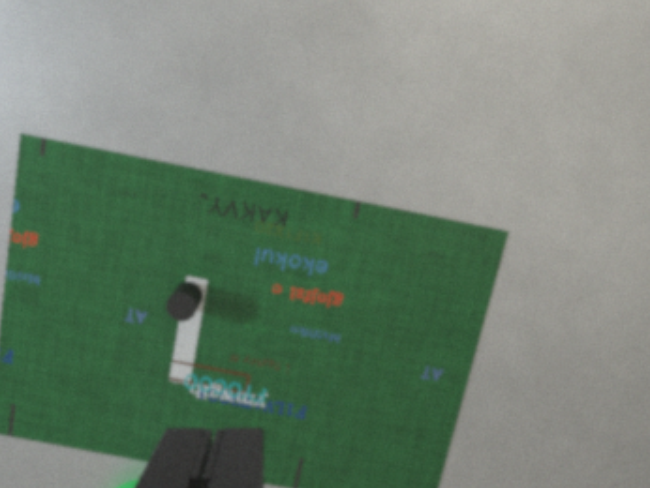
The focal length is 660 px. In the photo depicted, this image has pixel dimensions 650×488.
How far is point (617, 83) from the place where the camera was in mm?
414

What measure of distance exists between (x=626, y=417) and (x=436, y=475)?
0.459 feet

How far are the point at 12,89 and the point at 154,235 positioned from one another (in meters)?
0.130

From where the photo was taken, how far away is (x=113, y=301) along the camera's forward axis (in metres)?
0.453

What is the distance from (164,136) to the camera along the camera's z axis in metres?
0.423

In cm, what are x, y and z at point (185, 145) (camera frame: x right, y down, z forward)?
(-9.1, -6.4, 42.4)

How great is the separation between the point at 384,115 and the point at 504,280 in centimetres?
13.9

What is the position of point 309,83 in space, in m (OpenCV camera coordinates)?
(-0.010, -0.102, 0.414)

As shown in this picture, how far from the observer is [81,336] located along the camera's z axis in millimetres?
460

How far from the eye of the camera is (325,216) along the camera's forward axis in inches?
17.19

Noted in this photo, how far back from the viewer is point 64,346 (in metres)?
0.461

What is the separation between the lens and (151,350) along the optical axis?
46.2cm

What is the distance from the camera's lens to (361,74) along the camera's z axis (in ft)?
1.352
